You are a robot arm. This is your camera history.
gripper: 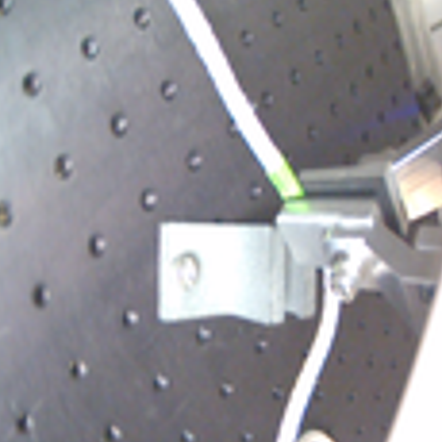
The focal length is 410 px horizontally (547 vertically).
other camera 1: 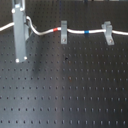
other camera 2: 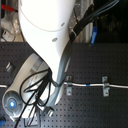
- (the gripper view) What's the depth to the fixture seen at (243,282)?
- 168 millimetres.
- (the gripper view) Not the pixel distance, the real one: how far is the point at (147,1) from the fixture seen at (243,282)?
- 95 millimetres.
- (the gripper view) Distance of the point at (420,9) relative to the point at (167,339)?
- 508 millimetres.
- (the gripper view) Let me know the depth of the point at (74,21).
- 136 millimetres.
